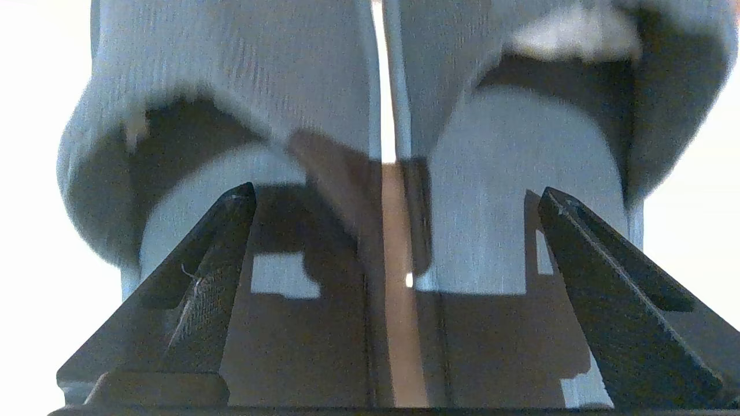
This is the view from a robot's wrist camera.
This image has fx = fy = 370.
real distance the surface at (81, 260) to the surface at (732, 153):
26.4 cm
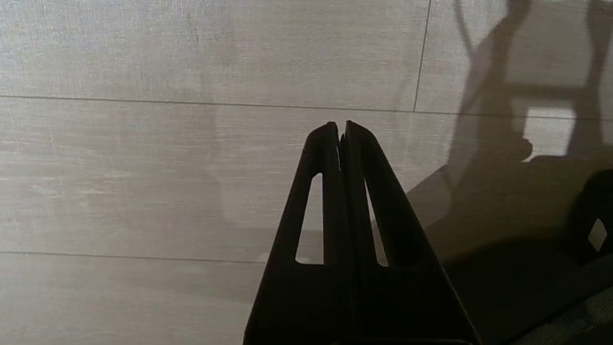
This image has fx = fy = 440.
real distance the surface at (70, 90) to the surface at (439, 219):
41.8 cm
